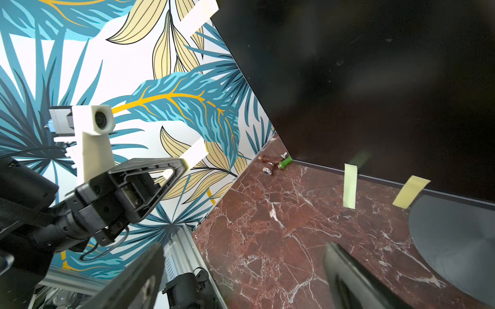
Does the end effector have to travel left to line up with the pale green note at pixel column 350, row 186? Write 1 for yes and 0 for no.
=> 0
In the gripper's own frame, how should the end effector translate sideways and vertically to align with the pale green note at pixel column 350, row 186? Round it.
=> Right by 19 cm, down by 10 cm
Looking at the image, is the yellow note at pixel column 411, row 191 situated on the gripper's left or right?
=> Right
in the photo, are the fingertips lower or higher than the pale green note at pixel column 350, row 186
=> Lower
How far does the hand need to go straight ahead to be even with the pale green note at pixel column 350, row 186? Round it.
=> 19 cm
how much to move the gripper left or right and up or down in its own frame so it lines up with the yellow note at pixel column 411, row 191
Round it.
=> Right by 26 cm, down by 8 cm
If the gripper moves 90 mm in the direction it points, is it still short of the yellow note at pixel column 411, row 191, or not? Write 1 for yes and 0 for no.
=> 1
